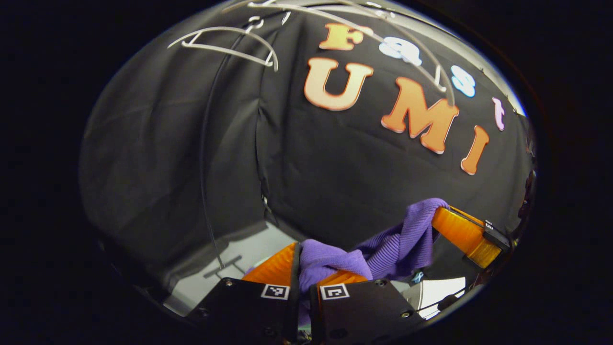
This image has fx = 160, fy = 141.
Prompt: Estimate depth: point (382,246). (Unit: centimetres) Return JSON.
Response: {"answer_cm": 12.0}

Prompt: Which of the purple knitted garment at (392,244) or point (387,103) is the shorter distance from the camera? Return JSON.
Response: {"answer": "purple knitted garment at (392,244)"}

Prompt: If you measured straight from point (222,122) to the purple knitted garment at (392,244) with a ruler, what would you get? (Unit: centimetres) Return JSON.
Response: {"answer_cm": 64.7}

